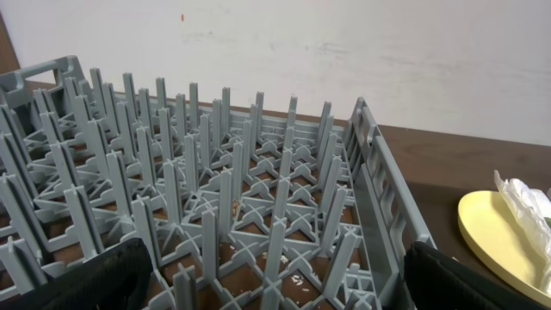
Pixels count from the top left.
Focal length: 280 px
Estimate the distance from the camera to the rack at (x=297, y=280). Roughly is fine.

26 cm

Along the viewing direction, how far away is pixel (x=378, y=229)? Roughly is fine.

27 cm

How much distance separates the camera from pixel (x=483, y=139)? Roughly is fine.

62 cm

